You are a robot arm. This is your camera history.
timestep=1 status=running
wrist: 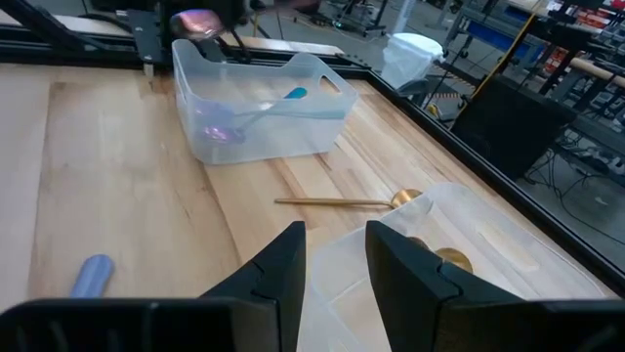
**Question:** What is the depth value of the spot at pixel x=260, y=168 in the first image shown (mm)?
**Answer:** about 360 mm

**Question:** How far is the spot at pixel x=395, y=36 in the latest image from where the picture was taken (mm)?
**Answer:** about 2196 mm

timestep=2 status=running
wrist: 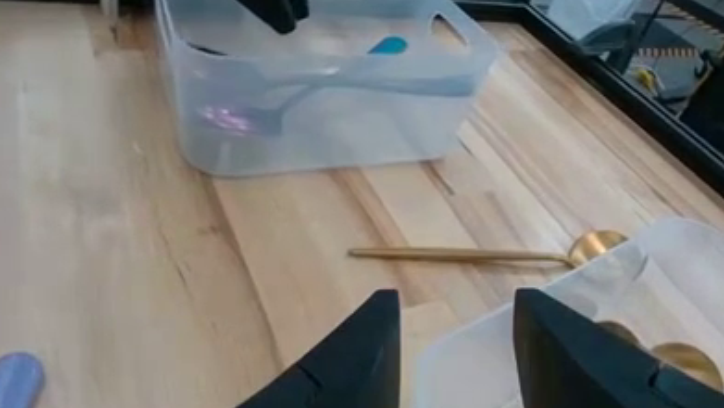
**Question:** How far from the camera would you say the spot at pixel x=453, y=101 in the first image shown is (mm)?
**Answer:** about 3259 mm

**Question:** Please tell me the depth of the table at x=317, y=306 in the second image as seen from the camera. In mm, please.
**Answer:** about 294 mm

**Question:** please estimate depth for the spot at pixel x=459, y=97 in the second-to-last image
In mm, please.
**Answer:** about 3338 mm

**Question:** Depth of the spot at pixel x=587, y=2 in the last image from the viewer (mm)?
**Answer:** about 2105 mm

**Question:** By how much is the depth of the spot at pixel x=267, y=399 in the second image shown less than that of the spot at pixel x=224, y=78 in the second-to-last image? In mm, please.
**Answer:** 408 mm

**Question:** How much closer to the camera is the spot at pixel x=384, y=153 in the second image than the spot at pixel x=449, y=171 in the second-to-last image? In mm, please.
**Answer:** 78 mm

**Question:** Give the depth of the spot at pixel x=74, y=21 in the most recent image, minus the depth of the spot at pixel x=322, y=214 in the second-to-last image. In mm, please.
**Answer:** 120 mm

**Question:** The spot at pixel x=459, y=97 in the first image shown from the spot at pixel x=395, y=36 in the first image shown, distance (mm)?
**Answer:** about 1511 mm

